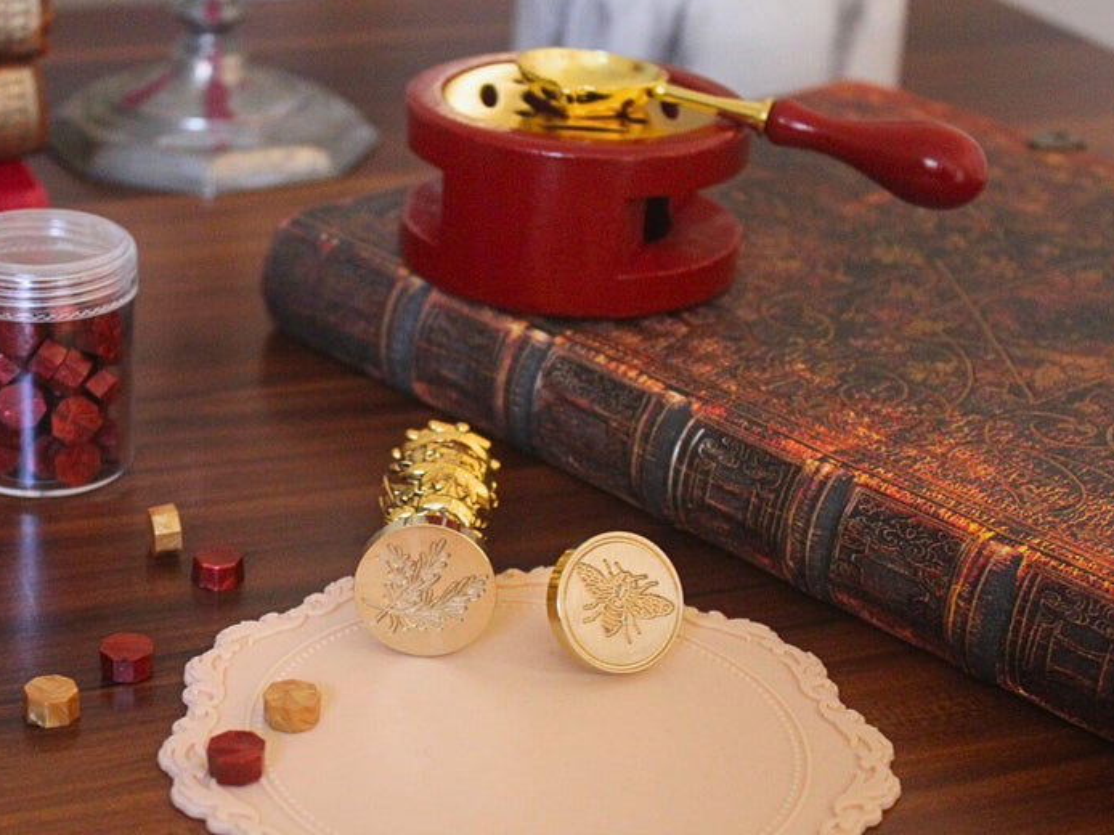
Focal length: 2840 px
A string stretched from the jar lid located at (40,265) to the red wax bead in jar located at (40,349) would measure 1.7 centimetres.
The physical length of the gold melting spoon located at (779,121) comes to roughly 9.8 centimetres.
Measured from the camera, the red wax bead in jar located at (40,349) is 55.1 centimetres away.
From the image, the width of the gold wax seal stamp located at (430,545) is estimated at 2.1 centimetres.
